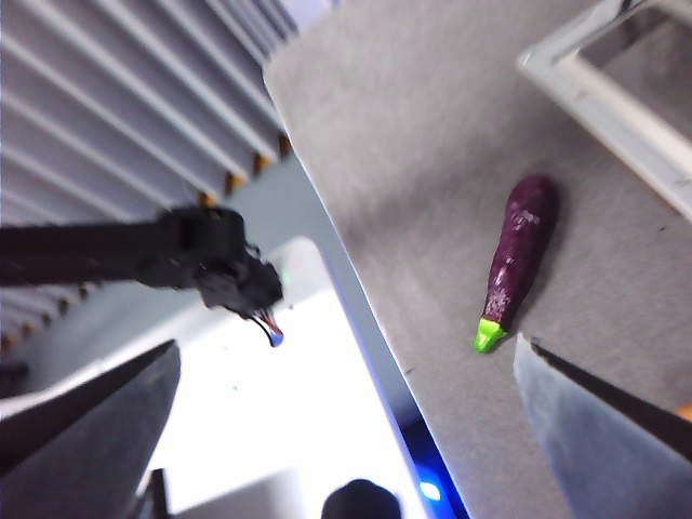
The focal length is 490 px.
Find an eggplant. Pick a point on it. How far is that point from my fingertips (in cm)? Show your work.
Where the fingertips would meet: pixel (354, 351), depth ≈ 13.4 cm
Eggplant: pixel (518, 258), depth ≈ 41.7 cm
Ahead = object depth − fingertip depth = 41.7 − 13.4 = 28.3 cm
Right of the fingertips ≈ 14.0 cm
Down from the fingertips ≈ -2.5 cm
Total distance = √(ahead² + right² + down²) = √(28.3² + 14.0² + (-2.5)²) = 31.7 cm
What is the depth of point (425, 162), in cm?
53.7
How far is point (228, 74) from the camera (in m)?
1.449
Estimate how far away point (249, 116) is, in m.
1.588
